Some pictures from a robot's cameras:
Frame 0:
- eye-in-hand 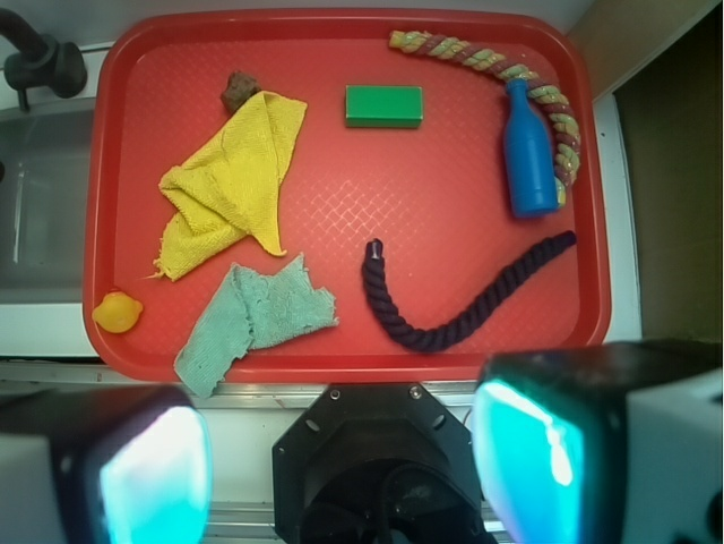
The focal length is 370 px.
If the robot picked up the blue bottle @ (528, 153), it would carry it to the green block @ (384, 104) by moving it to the left in the frame.
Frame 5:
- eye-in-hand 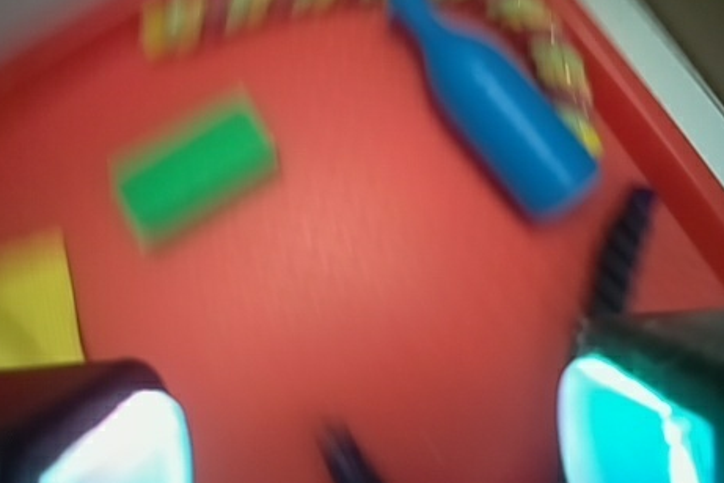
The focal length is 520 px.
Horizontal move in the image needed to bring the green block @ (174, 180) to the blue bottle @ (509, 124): right.
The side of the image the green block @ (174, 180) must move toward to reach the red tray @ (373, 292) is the right.
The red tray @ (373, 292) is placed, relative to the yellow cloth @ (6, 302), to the right in this shot.
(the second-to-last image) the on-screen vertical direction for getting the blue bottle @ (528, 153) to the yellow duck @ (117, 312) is down
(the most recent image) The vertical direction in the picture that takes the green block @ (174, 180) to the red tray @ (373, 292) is down.
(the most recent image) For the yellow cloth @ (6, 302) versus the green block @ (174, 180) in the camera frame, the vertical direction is down.
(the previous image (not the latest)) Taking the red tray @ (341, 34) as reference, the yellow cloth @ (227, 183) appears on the left side in the photo.
